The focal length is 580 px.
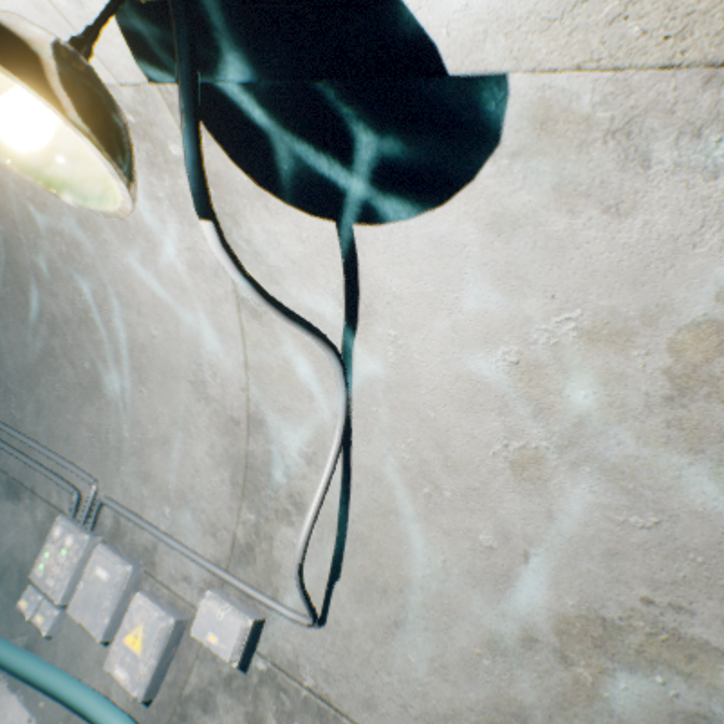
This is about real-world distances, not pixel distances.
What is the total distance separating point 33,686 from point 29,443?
1406 mm

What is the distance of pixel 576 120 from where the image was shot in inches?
48.8

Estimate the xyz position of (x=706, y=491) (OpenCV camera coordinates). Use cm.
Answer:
(91, 35, 158)

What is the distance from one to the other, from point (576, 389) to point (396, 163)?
31.7 inches

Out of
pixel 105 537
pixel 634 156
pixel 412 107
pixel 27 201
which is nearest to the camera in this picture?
pixel 634 156

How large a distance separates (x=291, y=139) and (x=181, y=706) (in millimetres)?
2566

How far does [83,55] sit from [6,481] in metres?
3.45

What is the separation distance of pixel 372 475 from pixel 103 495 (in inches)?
74.1

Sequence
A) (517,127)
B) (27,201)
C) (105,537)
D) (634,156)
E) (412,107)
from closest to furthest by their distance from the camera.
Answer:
(634,156) → (517,127) → (412,107) → (27,201) → (105,537)

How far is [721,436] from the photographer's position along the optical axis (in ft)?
4.91

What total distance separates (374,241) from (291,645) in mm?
1809

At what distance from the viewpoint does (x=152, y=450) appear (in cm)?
306

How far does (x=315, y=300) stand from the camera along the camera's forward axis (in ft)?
6.92

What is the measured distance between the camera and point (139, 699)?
2.65m

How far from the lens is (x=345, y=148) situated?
1.63 meters

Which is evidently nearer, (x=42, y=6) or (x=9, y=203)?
(x=42, y=6)

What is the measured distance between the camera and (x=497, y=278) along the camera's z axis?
163 centimetres

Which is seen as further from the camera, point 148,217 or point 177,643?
point 177,643

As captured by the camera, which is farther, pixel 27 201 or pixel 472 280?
pixel 27 201

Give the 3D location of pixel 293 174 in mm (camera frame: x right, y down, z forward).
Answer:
(-219, -586, 1809)

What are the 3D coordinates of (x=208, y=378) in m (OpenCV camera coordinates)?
(-0.73, 0.08, 2.71)

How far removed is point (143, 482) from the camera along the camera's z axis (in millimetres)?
3107

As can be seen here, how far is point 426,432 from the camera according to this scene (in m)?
2.06
